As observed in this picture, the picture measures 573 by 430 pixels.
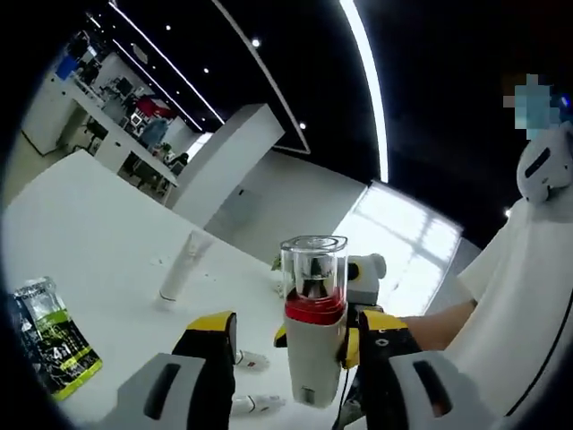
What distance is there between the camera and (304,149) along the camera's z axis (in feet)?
10.953

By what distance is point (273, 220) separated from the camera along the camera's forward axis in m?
3.196

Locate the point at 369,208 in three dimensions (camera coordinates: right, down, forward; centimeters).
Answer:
(112.5, -27.6, 270.0)

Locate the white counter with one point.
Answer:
[89, 224]

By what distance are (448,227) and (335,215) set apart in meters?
1.813

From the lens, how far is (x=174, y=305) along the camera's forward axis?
328 millimetres

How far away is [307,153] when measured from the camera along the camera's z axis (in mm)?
3387

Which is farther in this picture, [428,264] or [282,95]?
[282,95]

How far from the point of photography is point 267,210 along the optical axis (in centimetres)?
333.2

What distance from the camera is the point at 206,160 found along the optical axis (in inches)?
94.49

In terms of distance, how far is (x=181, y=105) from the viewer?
4.338 metres

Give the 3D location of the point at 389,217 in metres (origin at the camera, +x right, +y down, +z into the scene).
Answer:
(1.391, -0.136, 2.524)

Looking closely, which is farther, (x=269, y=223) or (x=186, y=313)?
(x=269, y=223)

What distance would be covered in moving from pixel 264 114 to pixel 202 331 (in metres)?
3.084

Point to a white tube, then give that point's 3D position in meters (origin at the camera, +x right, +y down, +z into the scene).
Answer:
(182, 264), at (-0.209, 0.071, 0.303)

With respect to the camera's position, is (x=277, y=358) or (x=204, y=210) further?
(x=204, y=210)

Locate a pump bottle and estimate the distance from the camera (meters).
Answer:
(313, 331), 0.102 meters

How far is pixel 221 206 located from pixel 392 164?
3.253 m

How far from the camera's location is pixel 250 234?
3263mm

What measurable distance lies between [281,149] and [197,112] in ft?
11.254
